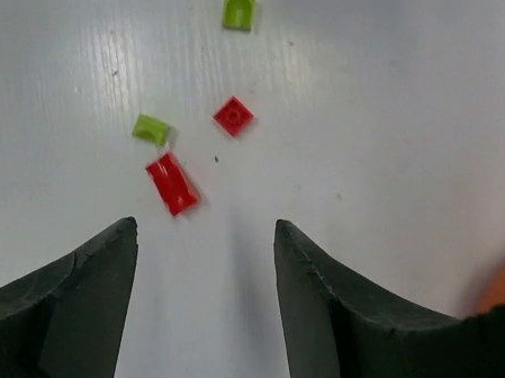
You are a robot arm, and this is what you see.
In the image, does the green lego at 239,8 appear up or down from the red lego at 179,194?
Answer: up
Is the red lego at 179,194 too wide to grasp if the fingers open to 1.6 inches? Answer yes or no.
Answer: no
